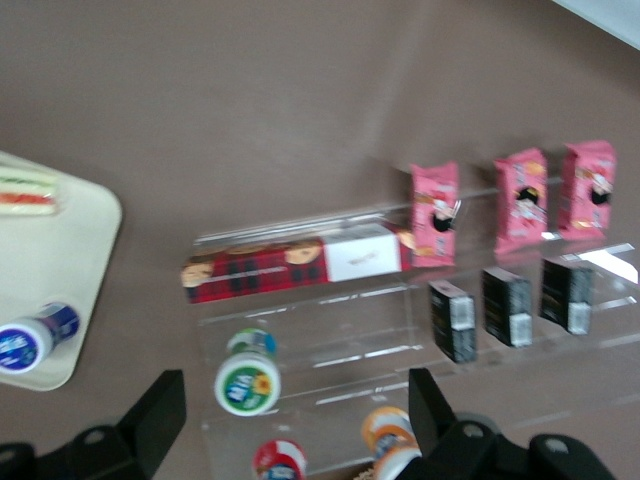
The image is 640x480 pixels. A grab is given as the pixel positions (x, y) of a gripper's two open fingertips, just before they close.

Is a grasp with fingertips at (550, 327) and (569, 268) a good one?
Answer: No

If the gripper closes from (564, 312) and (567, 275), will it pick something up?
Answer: No

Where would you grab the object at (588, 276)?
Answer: [[558, 255], [562, 331]]

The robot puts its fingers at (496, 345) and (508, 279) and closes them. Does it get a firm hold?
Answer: No

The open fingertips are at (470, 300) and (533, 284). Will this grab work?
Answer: Yes

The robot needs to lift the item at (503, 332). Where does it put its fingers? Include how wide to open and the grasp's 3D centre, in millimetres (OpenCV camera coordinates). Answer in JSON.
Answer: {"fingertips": [[470, 313], [533, 311]], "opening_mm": 75, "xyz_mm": [196, 79, 422]}

